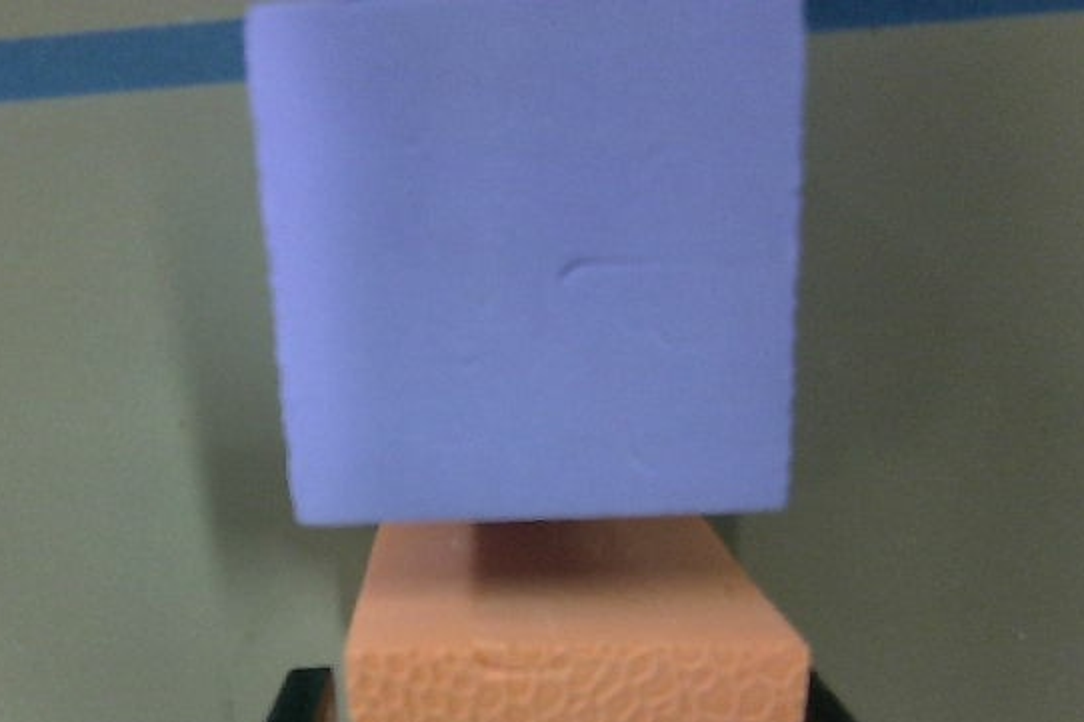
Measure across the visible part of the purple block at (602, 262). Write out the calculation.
True size ≈ 5.7 cm
Opposite edges: (271, 262), (795, 262)
Apparent size = 795 - 271 = 524 px
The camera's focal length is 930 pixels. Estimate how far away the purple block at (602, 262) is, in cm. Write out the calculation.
Depth = focal length * true size / apparent size = 930 * 5.7 / 524 = 10.1 cm
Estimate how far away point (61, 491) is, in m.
0.17
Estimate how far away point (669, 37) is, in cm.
9.6
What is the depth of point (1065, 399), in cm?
16.5
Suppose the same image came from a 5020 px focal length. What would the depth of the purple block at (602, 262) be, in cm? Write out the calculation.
Depth = focal length * true size / apparent size = 5020 * 5.7 / 524 = 54.6 cm
